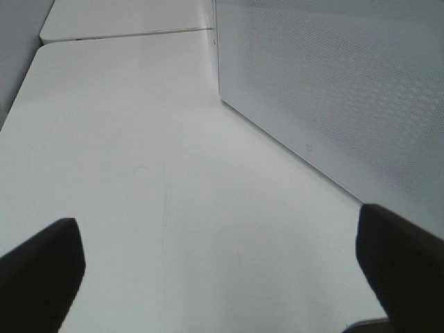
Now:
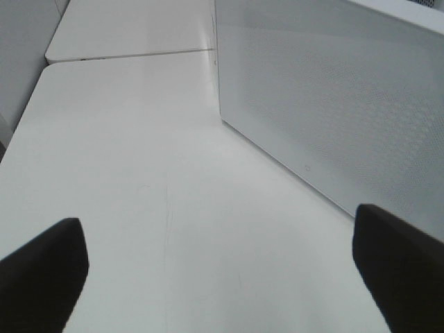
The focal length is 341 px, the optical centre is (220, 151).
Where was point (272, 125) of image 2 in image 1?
[273, 105]
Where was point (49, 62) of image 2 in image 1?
[43, 42]
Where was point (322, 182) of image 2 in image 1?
[323, 162]
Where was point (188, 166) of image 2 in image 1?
[187, 147]
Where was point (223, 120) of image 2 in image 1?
[222, 100]
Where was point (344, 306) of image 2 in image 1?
[345, 285]
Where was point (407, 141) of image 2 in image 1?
[413, 119]
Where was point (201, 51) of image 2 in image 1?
[200, 30]
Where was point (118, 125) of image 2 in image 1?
[116, 106]
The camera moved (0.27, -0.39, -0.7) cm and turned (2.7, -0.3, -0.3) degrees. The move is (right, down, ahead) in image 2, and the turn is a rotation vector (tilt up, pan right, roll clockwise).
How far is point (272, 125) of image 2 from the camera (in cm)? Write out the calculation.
Match in image 1: (273, 105)
Lens distortion: small
Corrected for the turn = (273, 105) rotated by (-2.7, 0.3, 0.3) degrees = (275, 122)
Parallax in x = 275 - 272 = 3 px, too small to triangulate
Depth: about 44.5 cm
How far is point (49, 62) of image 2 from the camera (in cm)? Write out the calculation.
Match in image 1: (43, 42)
Lens distortion: small
Corrected for the turn = (43, 42) rotated by (-2.7, 0.3, 0.3) degrees = (48, 59)
Parallax in y = 59 - 62 = -3 px, too small to triangulate
Depth: about 70.8 cm
